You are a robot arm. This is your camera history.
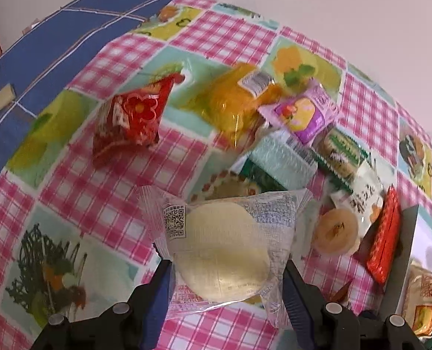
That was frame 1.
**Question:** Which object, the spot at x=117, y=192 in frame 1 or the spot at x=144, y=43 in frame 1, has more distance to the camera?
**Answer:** The spot at x=144, y=43 in frame 1.

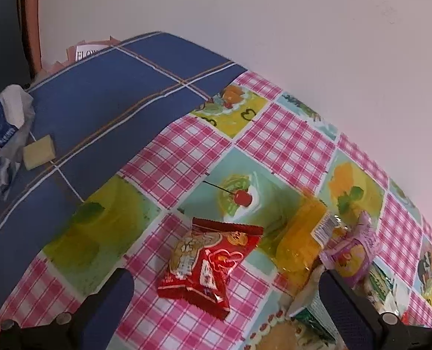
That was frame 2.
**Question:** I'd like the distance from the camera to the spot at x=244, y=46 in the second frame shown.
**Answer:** The depth is 14.6 in.

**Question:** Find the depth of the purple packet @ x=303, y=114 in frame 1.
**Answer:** Approximately 7.9 in.

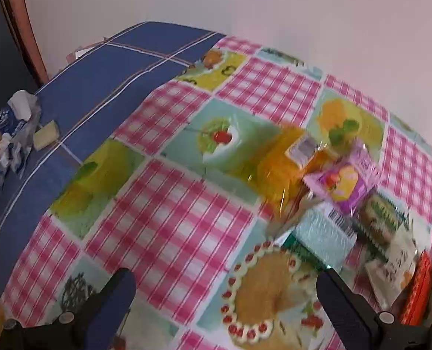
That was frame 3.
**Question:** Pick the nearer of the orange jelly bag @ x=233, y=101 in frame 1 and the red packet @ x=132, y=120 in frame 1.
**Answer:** It looks like the red packet is nearer.

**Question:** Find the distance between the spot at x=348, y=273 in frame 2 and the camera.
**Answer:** 7.4 in, roughly.

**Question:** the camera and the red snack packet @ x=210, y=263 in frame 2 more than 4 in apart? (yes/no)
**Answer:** Yes

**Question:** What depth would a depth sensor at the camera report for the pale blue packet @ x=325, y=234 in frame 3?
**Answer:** I'd say 6.8 in.

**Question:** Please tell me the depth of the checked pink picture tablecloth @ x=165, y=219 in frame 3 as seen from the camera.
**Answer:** Roughly 7.9 in.

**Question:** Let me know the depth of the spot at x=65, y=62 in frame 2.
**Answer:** It's 21.1 in away.

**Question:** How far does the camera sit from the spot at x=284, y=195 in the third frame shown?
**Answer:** Its depth is about 7.6 in.

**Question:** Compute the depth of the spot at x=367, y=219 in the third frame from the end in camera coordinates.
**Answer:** Roughly 7.4 in from the viewpoint.

